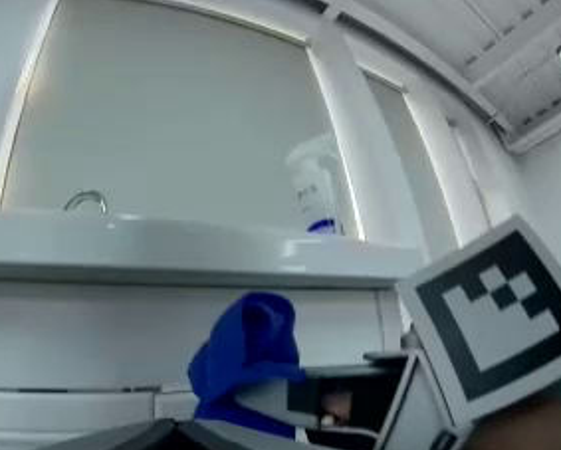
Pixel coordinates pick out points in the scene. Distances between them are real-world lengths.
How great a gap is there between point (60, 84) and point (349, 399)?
137.5 cm

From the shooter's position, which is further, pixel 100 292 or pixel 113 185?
pixel 113 185

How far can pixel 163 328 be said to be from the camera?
23.2cm

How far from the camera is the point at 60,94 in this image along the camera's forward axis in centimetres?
94.0

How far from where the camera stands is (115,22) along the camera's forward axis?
1.265m

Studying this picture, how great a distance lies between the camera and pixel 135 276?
0.220m

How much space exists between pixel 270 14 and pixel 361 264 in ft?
6.981

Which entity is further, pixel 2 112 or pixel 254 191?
pixel 254 191

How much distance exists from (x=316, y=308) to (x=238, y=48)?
1705 mm

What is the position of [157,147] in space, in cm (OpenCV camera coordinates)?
(-44.1, -30.6, 106.3)

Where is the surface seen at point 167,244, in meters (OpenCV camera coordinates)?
(-0.089, 0.014, 0.228)

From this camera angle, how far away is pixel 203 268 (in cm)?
24.1

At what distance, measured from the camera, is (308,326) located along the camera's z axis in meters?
0.316

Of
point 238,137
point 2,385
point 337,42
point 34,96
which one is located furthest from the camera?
point 337,42

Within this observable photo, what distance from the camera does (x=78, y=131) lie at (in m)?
0.915

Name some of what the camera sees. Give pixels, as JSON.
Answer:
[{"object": "cloth", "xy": [248, 353]}]

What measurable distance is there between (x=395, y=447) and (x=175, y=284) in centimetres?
20.6

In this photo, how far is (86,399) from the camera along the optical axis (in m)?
0.172
